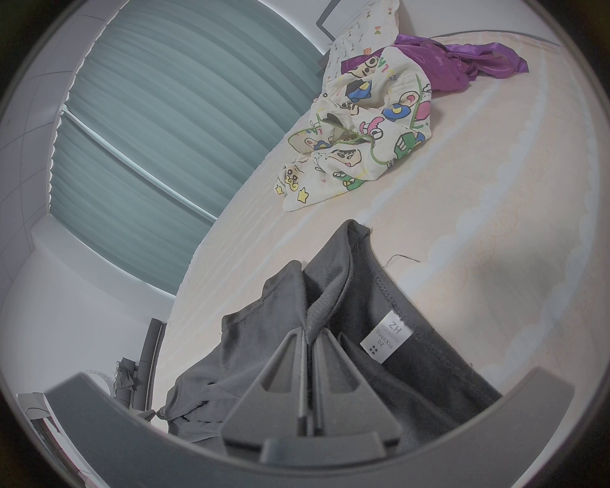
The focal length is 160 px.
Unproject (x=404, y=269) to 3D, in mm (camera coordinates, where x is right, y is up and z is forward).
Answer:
(70, -18, 104)

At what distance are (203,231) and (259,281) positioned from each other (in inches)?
66.43

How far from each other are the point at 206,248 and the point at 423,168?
3.196ft

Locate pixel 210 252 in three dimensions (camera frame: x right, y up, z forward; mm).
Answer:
(-412, -35, 660)

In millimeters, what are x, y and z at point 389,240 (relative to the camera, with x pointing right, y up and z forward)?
(67, 3, 123)

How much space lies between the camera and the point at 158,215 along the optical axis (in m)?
1.318

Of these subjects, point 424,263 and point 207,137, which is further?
point 207,137

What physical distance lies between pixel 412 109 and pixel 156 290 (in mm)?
2909

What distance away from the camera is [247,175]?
1.375 metres

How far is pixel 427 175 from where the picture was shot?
12.1 cm

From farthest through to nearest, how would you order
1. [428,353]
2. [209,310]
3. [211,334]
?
[209,310], [211,334], [428,353]

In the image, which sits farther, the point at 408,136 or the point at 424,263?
the point at 408,136

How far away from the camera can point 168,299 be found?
1891 millimetres

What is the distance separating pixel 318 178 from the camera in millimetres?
215

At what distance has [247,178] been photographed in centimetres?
138.9

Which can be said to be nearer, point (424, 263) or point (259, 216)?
point (424, 263)

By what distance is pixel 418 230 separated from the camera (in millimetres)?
109

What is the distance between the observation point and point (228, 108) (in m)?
1.004

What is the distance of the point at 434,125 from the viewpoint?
0.447 ft

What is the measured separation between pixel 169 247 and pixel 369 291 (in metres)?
2.151

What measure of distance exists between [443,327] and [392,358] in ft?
0.113

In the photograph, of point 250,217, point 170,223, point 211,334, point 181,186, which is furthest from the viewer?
point 170,223

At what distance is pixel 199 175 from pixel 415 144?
161.9 cm
